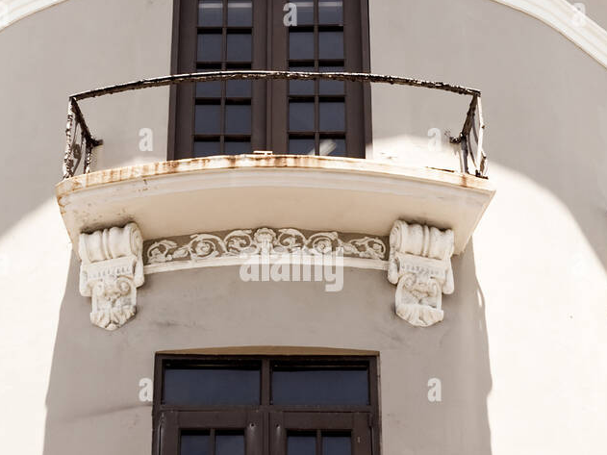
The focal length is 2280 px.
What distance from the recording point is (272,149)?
1742cm

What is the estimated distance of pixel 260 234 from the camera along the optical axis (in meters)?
16.6

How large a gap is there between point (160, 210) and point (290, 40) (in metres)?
2.39

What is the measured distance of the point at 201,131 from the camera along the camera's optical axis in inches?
696

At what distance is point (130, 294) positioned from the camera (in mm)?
16456

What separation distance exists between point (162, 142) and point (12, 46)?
2212 millimetres

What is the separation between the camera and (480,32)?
18.6m

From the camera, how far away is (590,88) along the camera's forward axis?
1891 cm

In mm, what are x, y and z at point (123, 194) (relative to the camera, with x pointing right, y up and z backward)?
(-1299, 236, -16482)

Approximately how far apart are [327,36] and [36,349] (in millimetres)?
3747

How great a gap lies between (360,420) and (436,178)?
192 cm

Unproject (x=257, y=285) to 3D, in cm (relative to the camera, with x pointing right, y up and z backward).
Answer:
(-33, -42, -1649)

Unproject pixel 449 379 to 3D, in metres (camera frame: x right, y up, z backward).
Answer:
(1.03, -1.07, -16.10)

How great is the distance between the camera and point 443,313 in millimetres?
16478

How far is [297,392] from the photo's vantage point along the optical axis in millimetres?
16015

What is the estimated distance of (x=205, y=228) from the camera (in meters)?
16.7

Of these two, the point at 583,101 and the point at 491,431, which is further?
the point at 583,101

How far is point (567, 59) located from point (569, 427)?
3.98 metres

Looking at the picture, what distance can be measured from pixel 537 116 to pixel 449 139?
1.05 m

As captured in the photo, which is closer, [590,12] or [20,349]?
[20,349]
